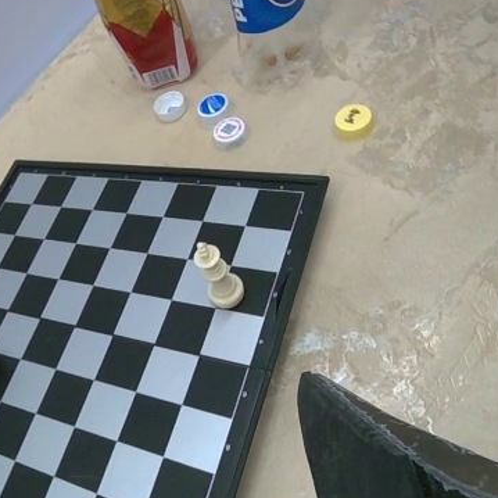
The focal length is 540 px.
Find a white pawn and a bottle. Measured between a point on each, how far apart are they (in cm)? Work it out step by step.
White pawn: at (225, 286), depth ≈ 36.5 cm
Bottle: at (142, 13), depth ≈ 48.5 cm
Offset across the image ≈ 25.6 cm
Depth offset = 48.5 - 36.5 = 12.0 cm
Total distance = sqrt(offset across the image^2 + depth offset^2) = sqrt(25.6^2 + 12.0^2) = 28.3 cm
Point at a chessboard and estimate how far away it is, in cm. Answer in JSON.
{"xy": [126, 386], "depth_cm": 37.7}
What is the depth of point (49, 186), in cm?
51.0
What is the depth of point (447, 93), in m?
0.427
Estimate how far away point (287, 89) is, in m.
0.490
